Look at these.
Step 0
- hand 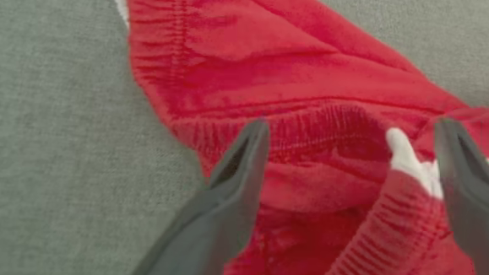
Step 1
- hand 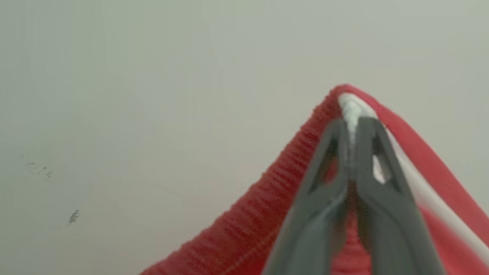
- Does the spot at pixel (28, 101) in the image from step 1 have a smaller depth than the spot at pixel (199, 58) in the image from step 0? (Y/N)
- N.
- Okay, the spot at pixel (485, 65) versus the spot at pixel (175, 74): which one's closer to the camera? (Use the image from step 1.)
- The spot at pixel (175, 74).
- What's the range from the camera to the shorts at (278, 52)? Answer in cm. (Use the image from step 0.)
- 15.8cm.
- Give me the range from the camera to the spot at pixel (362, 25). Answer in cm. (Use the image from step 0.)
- 21.7cm.
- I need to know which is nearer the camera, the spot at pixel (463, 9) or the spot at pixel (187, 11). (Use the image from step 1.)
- The spot at pixel (187, 11).
